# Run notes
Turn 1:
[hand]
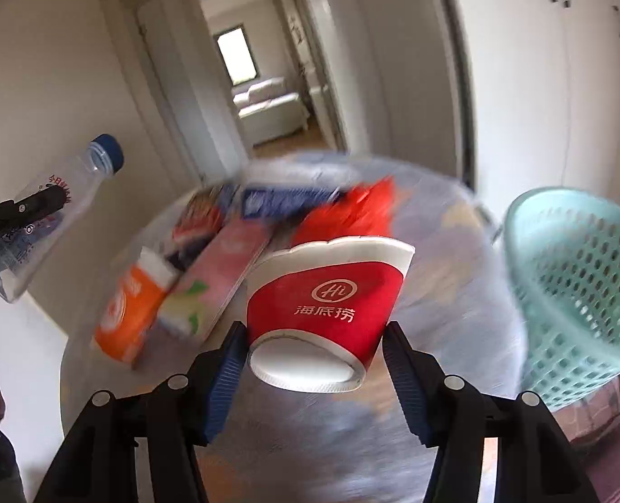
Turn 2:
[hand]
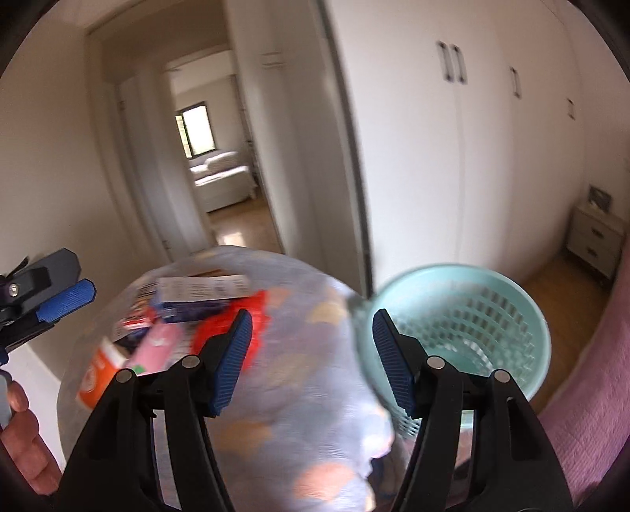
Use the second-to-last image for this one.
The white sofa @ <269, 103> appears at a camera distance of 3.393 meters.
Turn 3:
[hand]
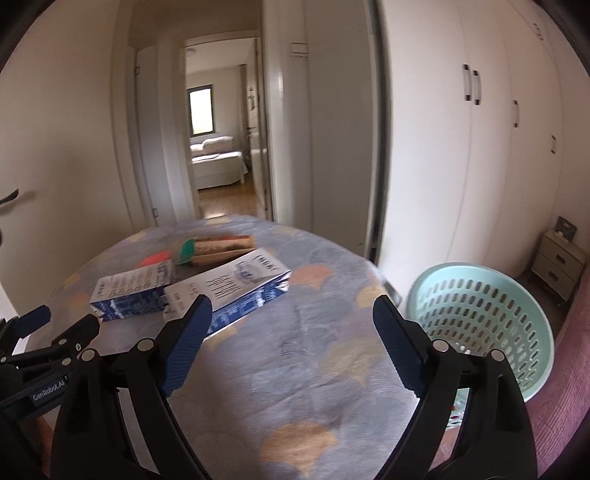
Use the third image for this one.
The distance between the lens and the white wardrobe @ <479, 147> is 0.519 meters.
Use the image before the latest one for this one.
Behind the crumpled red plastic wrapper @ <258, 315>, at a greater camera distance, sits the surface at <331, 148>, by 0.344 meters.
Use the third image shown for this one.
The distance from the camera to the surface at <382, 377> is 0.164 meters.
